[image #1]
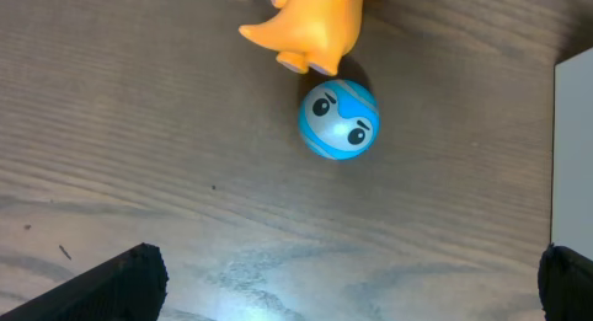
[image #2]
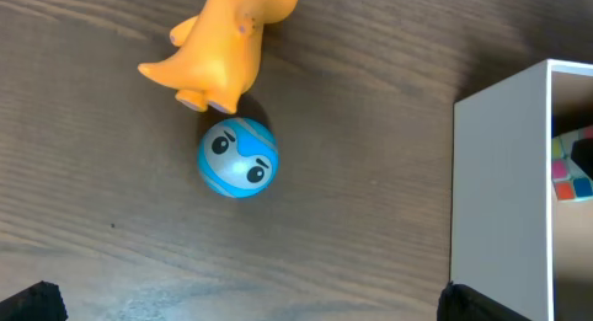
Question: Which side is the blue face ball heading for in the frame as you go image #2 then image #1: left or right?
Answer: right

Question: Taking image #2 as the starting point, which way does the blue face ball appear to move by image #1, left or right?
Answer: right

